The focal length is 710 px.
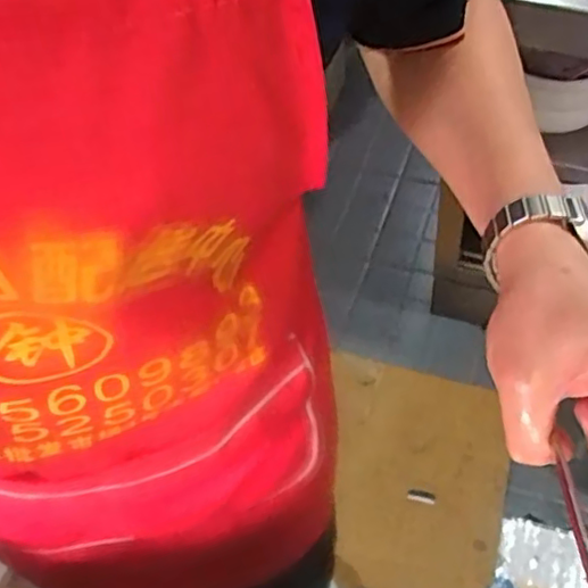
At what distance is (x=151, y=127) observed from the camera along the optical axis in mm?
253

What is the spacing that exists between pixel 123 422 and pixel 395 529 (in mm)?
1058

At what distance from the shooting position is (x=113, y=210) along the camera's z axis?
10.59 inches

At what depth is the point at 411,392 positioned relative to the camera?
153.2 centimetres

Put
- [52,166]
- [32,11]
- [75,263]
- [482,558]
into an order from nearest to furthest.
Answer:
[32,11], [52,166], [75,263], [482,558]

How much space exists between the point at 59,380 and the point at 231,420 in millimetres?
153

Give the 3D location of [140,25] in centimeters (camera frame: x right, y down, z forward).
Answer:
(-4.5, -8.0, 22.7)

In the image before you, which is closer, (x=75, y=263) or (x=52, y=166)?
(x=52, y=166)

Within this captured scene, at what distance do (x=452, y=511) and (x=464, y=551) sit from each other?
80 mm

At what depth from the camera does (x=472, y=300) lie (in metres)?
1.502

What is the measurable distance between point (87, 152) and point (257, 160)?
7.0 cm

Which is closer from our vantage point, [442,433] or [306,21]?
[306,21]

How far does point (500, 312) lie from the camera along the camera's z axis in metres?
0.306

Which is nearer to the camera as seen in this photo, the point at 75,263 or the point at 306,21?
the point at 306,21

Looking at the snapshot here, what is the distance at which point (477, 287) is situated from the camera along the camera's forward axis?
147.2 cm

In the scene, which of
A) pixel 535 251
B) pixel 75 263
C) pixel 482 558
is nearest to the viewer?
pixel 75 263

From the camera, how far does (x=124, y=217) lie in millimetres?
274

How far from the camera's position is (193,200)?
0.292m

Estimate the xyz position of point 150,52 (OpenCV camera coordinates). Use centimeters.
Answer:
(-4.3, -7.5, 23.4)

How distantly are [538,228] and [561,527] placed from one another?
1.133m

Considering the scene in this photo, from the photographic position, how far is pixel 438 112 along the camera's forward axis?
1.297 feet

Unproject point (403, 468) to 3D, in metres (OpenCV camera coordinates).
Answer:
(0.225, 0.356, 1.407)

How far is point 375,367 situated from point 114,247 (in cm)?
134.3
